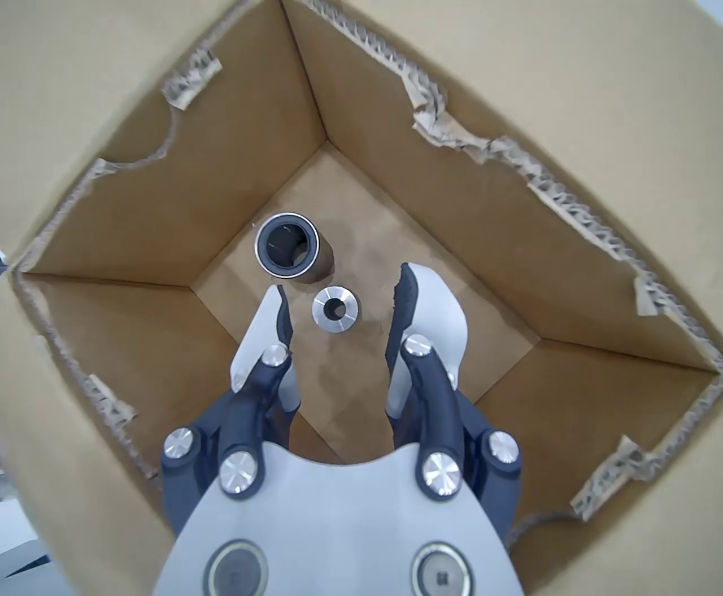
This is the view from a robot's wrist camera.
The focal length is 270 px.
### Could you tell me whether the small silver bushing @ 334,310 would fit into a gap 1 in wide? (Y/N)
N

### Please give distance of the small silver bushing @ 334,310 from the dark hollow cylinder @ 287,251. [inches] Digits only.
2.5

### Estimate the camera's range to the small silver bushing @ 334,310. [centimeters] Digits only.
22.9

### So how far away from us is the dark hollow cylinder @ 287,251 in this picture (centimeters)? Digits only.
23.1

